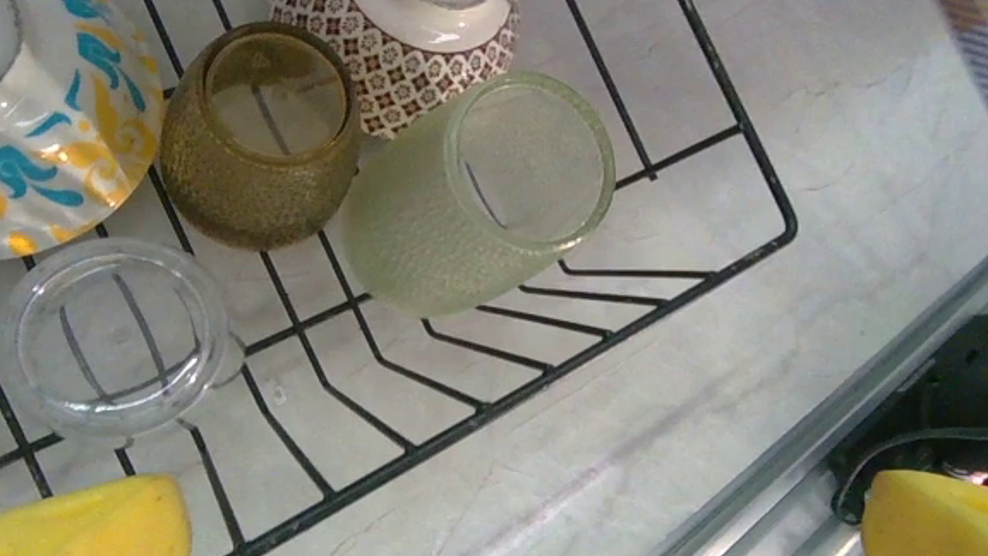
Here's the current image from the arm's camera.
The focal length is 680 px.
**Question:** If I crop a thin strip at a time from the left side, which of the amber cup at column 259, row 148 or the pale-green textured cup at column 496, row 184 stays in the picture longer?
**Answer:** The pale-green textured cup

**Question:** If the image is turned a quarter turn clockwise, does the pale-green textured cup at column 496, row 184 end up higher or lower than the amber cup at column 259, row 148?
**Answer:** Lower

